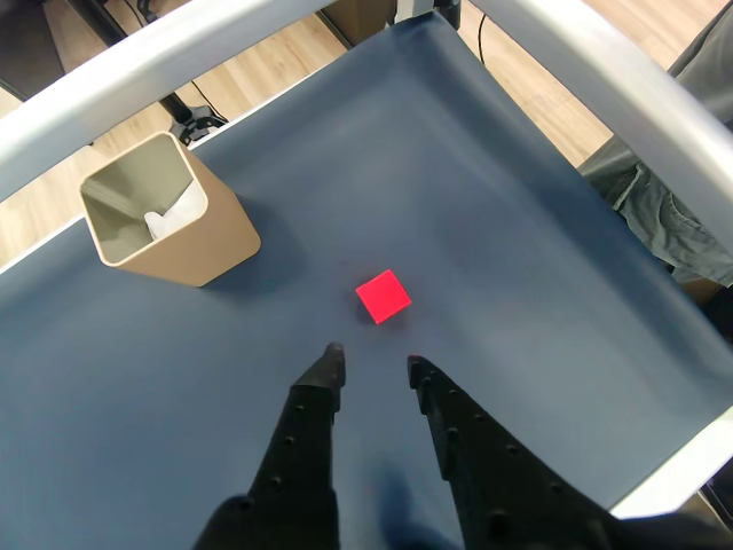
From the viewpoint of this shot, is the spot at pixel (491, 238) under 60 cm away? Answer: yes
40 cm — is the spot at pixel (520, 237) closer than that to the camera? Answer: yes
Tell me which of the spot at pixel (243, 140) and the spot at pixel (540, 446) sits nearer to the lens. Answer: the spot at pixel (540, 446)
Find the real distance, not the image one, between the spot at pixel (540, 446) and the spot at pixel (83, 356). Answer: 24.2 cm
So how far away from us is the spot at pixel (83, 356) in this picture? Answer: 25.4 cm
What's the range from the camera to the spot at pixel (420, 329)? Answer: 24.5 cm
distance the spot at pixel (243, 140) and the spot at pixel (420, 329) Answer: 14.5 cm
